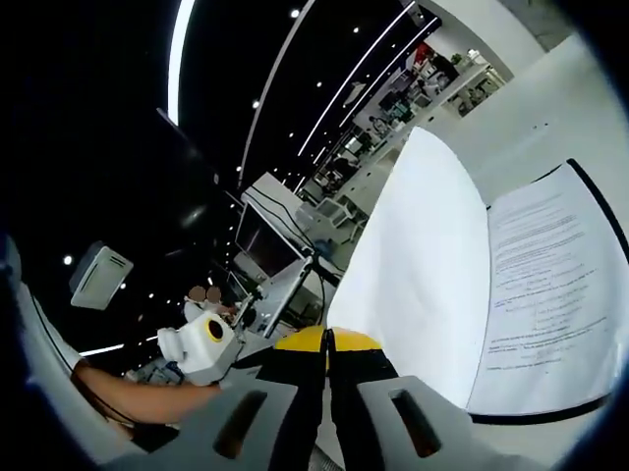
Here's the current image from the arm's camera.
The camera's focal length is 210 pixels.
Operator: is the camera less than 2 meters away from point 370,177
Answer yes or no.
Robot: no
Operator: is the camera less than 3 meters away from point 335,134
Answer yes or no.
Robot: no
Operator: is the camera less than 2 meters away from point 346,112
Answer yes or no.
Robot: no
